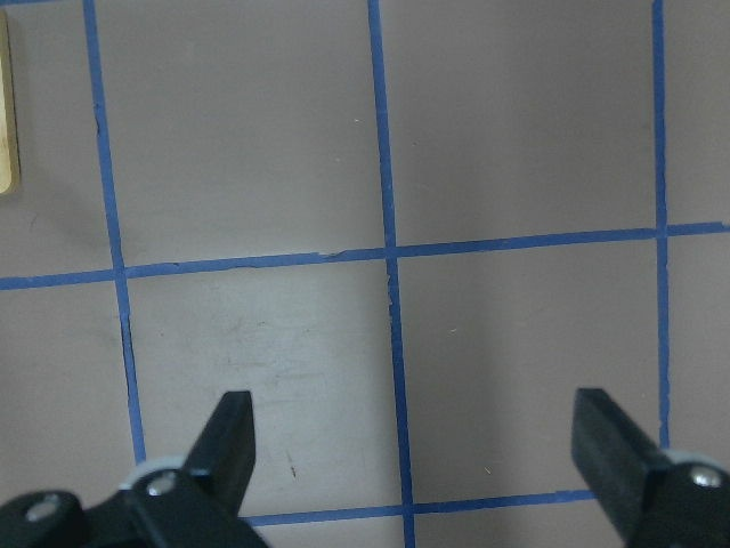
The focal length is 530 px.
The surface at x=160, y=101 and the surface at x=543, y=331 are 387 mm apart.
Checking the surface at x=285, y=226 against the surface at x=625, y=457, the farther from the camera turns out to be the surface at x=285, y=226.
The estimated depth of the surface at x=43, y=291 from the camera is 466 mm.
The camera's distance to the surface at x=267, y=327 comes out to 472 mm.
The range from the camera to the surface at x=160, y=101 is 453 mm.
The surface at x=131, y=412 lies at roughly 478 mm from the camera.
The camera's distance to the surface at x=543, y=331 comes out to 475 mm.
